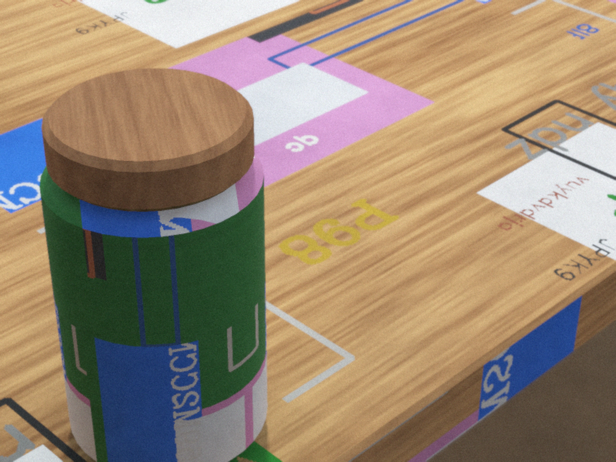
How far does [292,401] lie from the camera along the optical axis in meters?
0.409

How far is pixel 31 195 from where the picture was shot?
0.513 meters

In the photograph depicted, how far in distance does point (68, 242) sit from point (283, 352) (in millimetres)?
117

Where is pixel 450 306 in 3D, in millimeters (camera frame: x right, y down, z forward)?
(51, 27, 453)

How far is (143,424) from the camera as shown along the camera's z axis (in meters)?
0.360

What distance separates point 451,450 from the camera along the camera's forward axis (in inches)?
52.55

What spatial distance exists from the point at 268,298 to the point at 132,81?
0.126 m

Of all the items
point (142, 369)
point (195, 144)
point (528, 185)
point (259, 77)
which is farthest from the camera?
point (259, 77)

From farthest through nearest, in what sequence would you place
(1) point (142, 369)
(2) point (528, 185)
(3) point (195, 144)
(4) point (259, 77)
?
(4) point (259, 77), (2) point (528, 185), (1) point (142, 369), (3) point (195, 144)

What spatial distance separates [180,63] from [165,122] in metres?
0.287

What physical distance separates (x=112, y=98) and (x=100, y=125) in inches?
0.62

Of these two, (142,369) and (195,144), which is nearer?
(195,144)

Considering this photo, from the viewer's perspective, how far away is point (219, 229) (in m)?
0.332

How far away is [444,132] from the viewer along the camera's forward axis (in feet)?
1.835

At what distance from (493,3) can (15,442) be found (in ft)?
1.282

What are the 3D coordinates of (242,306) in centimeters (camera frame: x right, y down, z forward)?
(-1.8, 2.1, 35.3)

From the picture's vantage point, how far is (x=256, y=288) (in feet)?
1.174

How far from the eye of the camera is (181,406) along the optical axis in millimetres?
357

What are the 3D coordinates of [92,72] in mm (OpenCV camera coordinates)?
(-103, -76, 606)

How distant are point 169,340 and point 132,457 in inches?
1.79

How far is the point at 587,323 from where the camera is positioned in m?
0.476

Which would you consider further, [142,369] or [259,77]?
[259,77]
